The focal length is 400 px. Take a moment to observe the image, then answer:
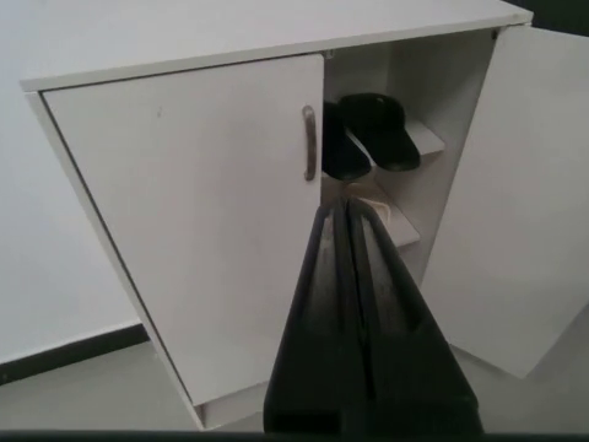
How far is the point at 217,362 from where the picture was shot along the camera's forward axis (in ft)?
2.479

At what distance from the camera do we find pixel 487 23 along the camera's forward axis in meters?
0.474

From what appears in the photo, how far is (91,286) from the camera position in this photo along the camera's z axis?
37.09 inches

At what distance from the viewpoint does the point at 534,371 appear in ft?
3.397

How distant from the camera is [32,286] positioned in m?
0.892

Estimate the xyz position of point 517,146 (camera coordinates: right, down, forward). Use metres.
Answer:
(0.327, -0.109, 0.576)

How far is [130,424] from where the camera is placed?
92.9 cm

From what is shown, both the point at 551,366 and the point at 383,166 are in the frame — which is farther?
the point at 551,366

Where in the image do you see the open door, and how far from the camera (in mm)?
[572,183], 554 mm

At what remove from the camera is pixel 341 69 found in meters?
0.797

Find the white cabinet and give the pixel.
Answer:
[228,36]

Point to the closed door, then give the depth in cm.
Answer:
[192,210], 49.9 cm

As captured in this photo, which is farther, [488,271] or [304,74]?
[488,271]

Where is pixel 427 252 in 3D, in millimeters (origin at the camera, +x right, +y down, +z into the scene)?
(281, 66, 837)

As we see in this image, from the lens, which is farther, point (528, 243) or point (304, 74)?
point (528, 243)

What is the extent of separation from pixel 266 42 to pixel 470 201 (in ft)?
1.479

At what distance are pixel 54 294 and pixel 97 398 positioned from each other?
0.975ft

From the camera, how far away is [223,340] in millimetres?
711

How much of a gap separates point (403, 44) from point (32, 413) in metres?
1.185

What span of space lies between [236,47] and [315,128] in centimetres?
12.5

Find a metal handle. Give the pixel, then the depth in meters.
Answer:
(309,143), 0.476 meters
